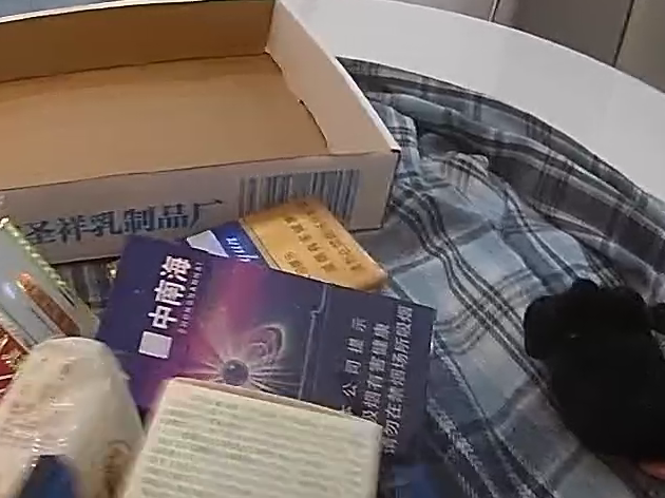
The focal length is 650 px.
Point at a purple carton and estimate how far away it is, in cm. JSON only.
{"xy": [276, 326], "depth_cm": 18.3}
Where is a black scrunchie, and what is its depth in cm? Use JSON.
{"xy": [624, 374], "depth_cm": 17.6}
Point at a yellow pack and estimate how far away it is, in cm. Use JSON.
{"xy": [312, 242], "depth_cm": 23.1}
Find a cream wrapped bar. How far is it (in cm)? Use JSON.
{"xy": [71, 404], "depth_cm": 13.6}
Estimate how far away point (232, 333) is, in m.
0.18
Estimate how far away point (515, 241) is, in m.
0.28
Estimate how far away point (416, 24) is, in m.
0.55
